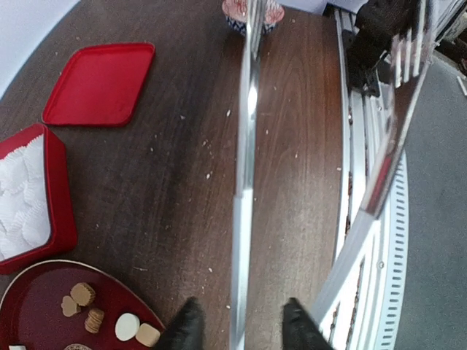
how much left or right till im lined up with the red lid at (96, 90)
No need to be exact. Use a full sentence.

The side-to-side move that centers the gripper on the red lid at (96, 90) is 25 cm to the left.

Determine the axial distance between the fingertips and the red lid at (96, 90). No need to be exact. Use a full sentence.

Looking down the gripper's axis, the fingertips are behind the red lid at (96, 90) by 33 cm.

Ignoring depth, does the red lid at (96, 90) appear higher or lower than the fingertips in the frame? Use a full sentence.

The red lid at (96, 90) is higher in the frame.

